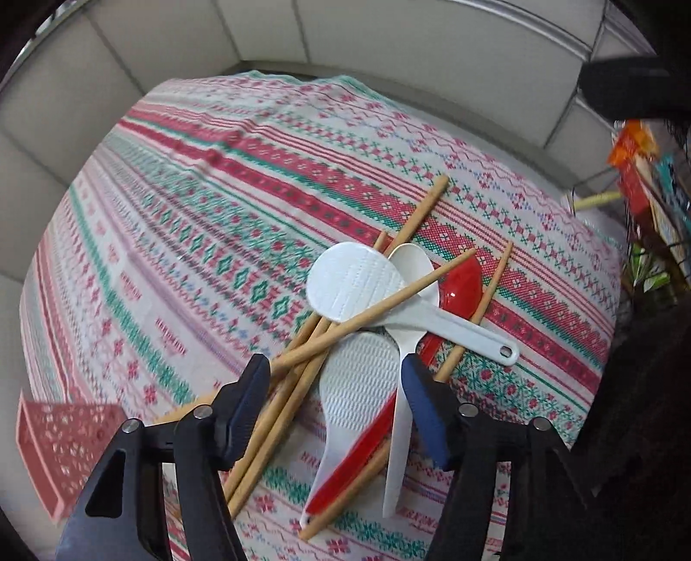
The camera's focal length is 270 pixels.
please estimate depth for the spot at pixel <357, 156>
Somewhere near 18.9 centimetres.

please estimate depth for the spot at pixel <171, 248>
Somewhere near 18.7 centimetres.

please estimate depth for the spot at pixel <529, 295>
Somewhere near 14.6 centimetres.

